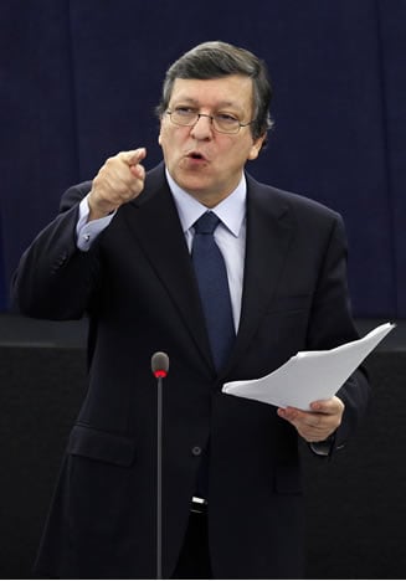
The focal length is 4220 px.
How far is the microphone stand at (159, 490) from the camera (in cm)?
599.1
